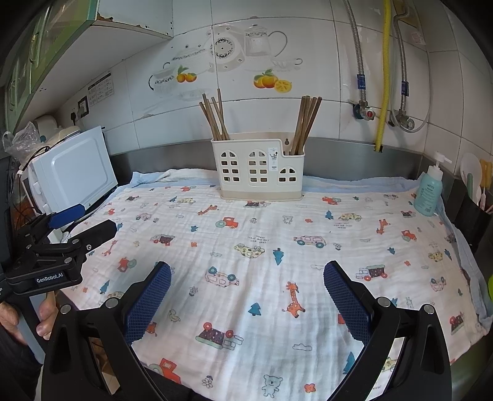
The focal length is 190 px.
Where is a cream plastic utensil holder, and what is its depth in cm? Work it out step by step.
Position in the image: (254, 170)
Opposite edges: (216, 166), (303, 166)
Apparent size = 303 - 216 = 87 px
Actual size ≈ 18.8 cm
Distance from the camera = focal length * actual size / apparent size = 190 * 18.8 / 87 = 41.1 cm
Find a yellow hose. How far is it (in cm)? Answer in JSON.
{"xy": [387, 93], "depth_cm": 32.1}
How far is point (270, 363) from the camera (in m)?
0.15
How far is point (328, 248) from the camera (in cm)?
29.1
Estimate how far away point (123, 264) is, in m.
0.29
